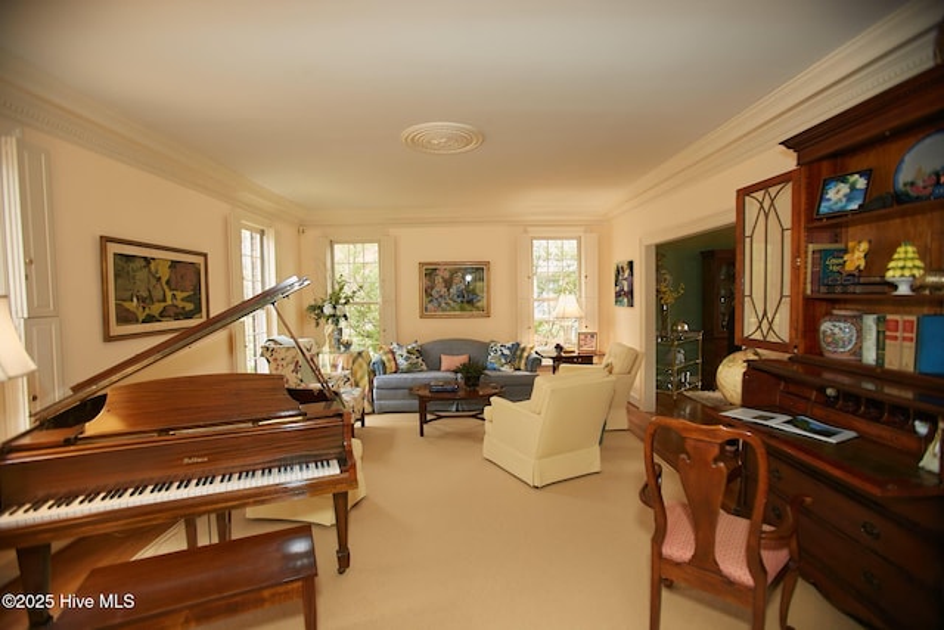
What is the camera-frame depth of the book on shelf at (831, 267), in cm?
222.9
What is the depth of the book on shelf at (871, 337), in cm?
196.6
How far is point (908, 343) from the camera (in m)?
1.793
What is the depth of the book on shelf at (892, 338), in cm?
186.7
